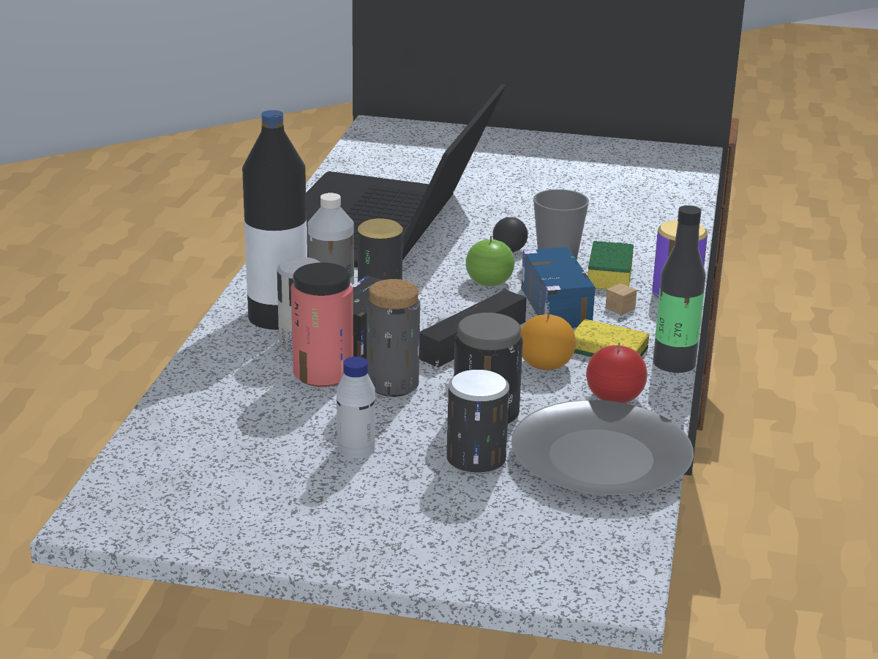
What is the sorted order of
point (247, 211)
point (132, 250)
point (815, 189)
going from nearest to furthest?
1. point (247, 211)
2. point (132, 250)
3. point (815, 189)

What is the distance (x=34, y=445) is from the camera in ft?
10.921

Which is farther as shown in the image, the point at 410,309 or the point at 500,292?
the point at 500,292

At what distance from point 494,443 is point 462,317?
345 millimetres

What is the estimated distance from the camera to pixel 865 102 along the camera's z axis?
18.000 feet

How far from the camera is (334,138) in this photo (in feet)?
16.591

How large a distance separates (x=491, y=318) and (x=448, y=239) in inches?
22.11

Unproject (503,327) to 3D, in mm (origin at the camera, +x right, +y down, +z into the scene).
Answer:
(81, -2, 1968)

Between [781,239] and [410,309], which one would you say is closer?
[410,309]

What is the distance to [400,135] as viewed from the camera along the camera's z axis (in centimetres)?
296.6

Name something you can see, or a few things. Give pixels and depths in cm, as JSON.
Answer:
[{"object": "plate", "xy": [602, 447], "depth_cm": 195.3}, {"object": "sponge", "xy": [607, 336], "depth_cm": 218.1}]

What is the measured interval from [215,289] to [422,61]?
124.9cm

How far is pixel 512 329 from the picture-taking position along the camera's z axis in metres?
1.963

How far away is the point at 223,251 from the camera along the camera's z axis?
4.244 m

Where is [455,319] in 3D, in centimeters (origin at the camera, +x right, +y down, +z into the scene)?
(2.3, -1.4, 218.1)

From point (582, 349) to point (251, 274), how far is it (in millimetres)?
483

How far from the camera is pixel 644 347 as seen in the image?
2.186m

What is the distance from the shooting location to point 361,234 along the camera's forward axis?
225.0cm
